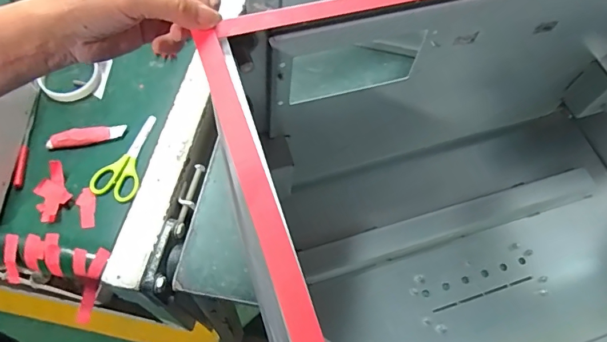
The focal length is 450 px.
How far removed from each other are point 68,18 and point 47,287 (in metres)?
0.668

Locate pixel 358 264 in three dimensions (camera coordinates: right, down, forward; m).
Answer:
(0.067, 0.114, 0.554)

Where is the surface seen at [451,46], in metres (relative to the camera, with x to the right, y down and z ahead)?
(0.140, -0.118, 0.427)

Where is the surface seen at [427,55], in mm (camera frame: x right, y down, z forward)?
(117, -109, 428)

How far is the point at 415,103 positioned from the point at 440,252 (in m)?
0.199

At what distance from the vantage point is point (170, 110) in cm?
64.9

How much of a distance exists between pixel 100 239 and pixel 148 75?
0.257 m

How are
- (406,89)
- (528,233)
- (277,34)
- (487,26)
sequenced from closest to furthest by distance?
1. (277,34)
2. (487,26)
3. (406,89)
4. (528,233)

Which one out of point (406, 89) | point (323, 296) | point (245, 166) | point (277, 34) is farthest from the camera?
point (323, 296)

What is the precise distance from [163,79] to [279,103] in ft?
1.066

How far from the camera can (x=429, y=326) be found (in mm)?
538

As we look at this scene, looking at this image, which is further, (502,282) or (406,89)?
(502,282)

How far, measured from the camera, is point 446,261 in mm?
575

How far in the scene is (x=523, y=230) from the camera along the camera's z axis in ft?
1.985

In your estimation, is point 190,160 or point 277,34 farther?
point 190,160

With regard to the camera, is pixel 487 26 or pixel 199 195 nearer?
pixel 487 26

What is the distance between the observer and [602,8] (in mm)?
455

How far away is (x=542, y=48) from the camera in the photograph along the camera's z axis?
1.595ft

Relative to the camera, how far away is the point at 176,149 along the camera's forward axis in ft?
2.017

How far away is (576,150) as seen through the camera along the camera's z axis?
27.19 inches

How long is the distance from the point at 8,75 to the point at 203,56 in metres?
0.125

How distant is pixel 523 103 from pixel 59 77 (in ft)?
2.161

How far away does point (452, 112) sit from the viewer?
56.2cm
